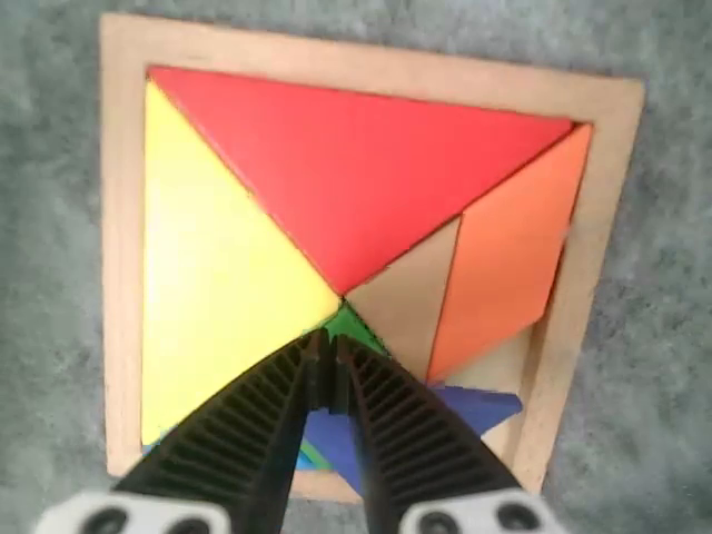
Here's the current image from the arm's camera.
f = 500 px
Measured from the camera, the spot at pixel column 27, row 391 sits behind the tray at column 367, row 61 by 3cm.
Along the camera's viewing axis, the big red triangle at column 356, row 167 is 12cm out.
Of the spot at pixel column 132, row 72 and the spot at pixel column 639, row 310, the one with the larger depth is the spot at pixel column 639, row 310.
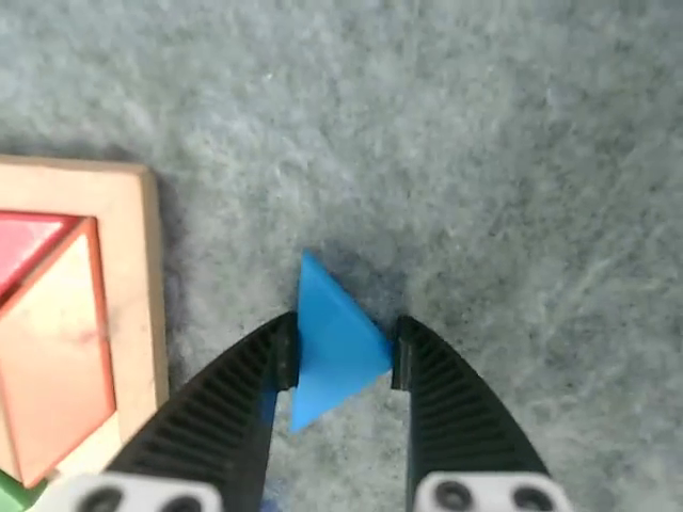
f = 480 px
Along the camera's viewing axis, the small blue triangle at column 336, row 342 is 11cm out.
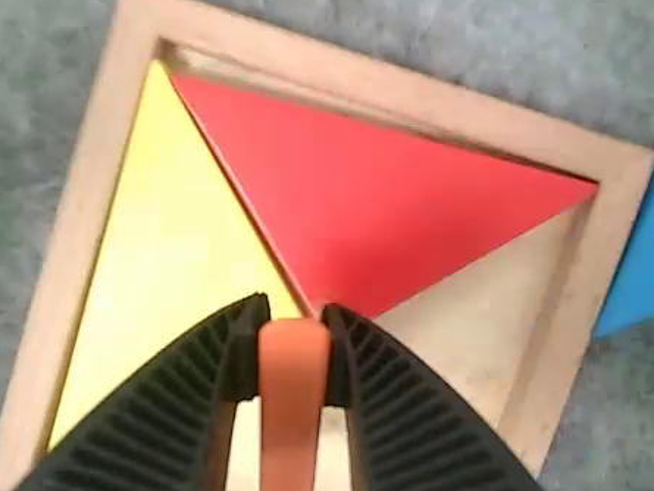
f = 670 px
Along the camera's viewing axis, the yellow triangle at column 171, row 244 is 15cm out.
